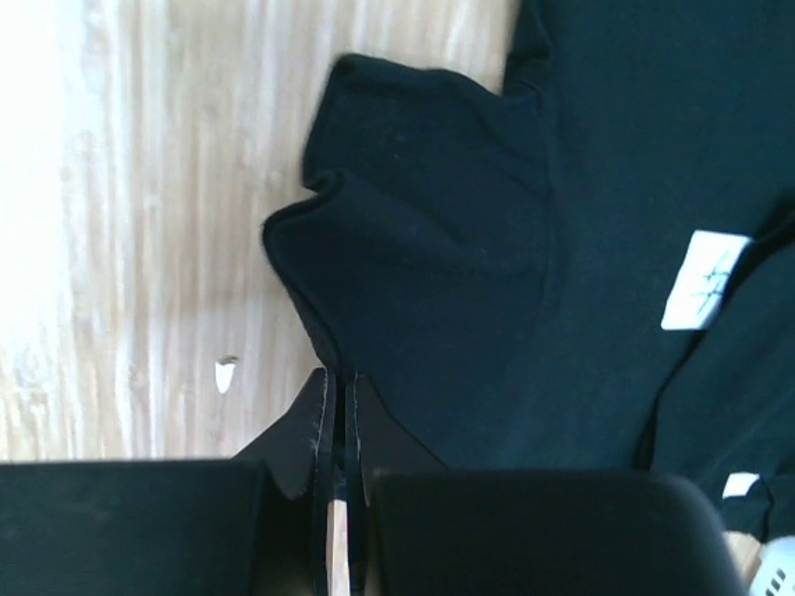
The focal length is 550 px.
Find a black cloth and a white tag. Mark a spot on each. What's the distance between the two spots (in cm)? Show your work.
Black cloth: pixel (481, 259), depth ~ 21.3 cm
White tag: pixel (713, 252), depth ~ 25.6 cm
Offset across the image ~ 12.2 cm
Depth offset = 25.6 - 21.3 = 4.3 cm
Total distance = sqrt(offset across the image**2 + depth offset**2) = sqrt(12.2**2 + 4.3**2) = 12.9 cm
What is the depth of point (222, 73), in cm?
16.4
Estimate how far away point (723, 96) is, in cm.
22.3
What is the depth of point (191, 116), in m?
0.166
